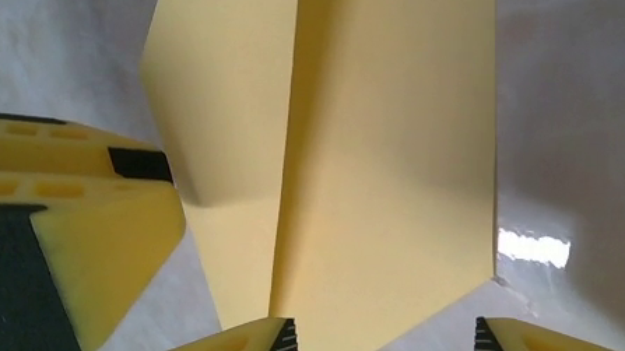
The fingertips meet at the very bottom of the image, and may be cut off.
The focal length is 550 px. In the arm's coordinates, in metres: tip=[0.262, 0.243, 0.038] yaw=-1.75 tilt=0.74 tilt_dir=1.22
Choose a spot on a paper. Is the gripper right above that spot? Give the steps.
Paper: pixel (381, 235)
Where the gripper would land: (479, 272)
Offset right in the picture ≈ -0.027 m
Offset up in the picture ≈ -0.001 m
Picture right, in the arm's axes = (cos(yaw), sin(yaw)) = (cos(-1.75), sin(-1.75)) = (-0.178, -0.984)
Picture up, in the arm's axes = (-sin(yaw), cos(yaw)) = (0.984, -0.178)
Move = offset right × picture right + offset up × picture up = -0.027 × (-0.178, -0.984) + (-0.001) × (0.984, -0.178) = (0.004, 0.027) m
New position = tip + move = (0.262, 0.243) + (0.004, 0.027) = (0.266, 0.270) m
Length of the move = √(0.004² + 0.027²) = 0.027 m
Lined up (within 0.02 m)? 0.027 ≥ 0.02, so no
